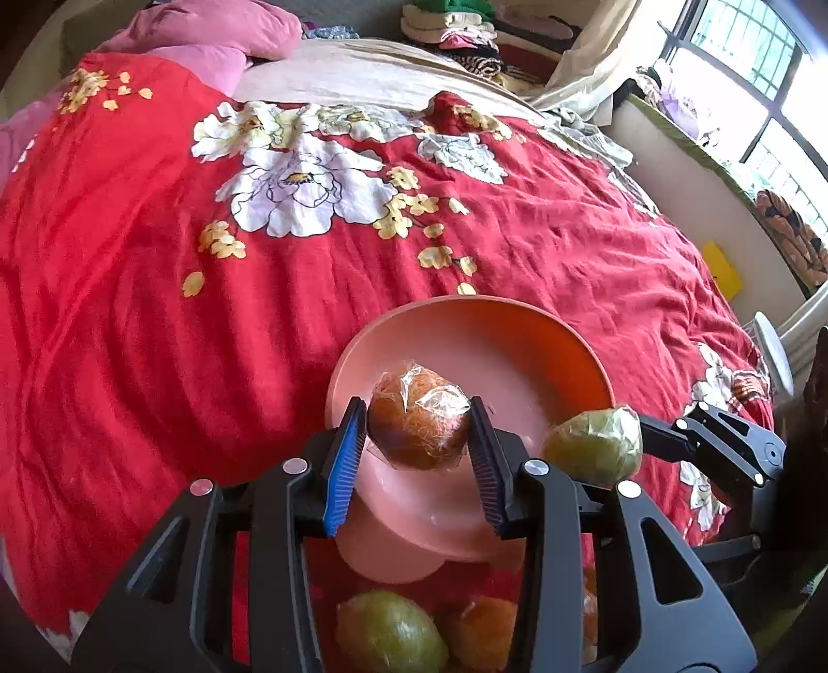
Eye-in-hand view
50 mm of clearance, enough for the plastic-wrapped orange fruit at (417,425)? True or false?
true
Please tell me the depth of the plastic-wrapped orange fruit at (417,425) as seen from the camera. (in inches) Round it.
about 4 in
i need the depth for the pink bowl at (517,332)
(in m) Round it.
about 0.18 m
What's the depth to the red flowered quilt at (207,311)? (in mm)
about 148 mm
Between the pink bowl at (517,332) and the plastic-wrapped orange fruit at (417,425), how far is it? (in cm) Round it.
about 11 cm
